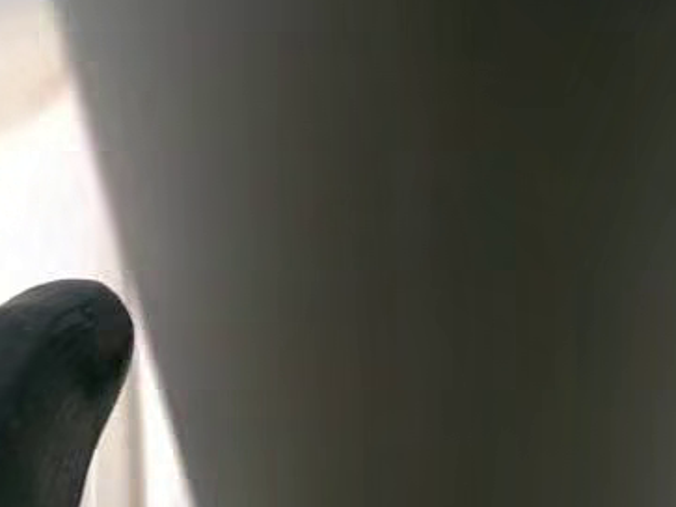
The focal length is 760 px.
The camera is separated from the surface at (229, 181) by 0.053 m.
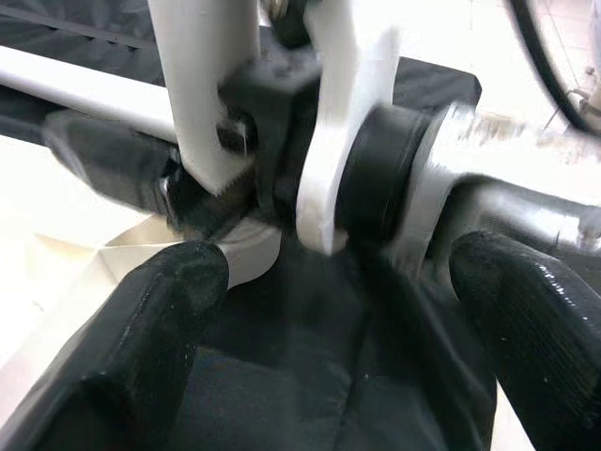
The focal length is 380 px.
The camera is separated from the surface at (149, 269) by 0.073 m.
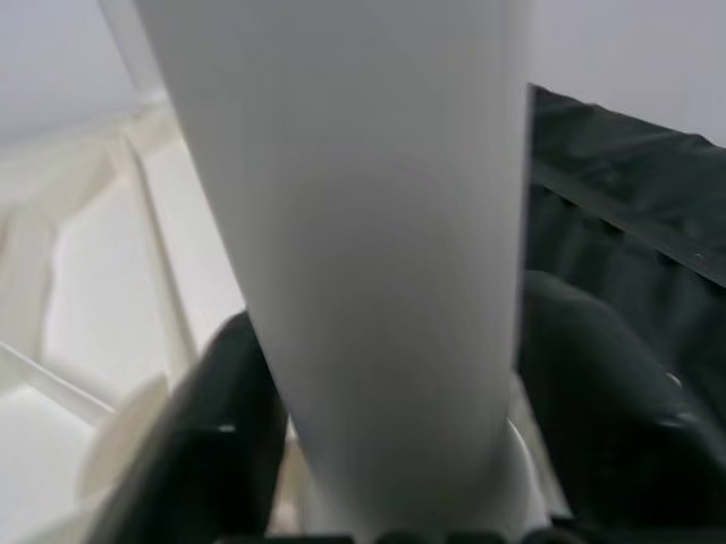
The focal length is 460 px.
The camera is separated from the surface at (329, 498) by 0.075 m.
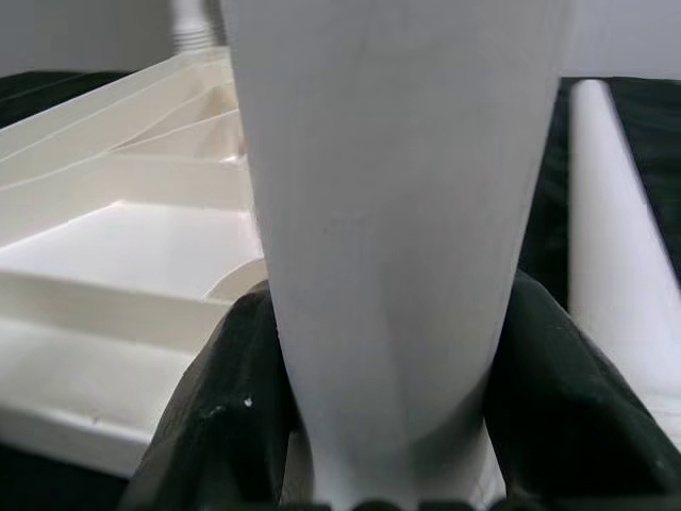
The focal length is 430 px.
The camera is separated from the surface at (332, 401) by 0.061 m.
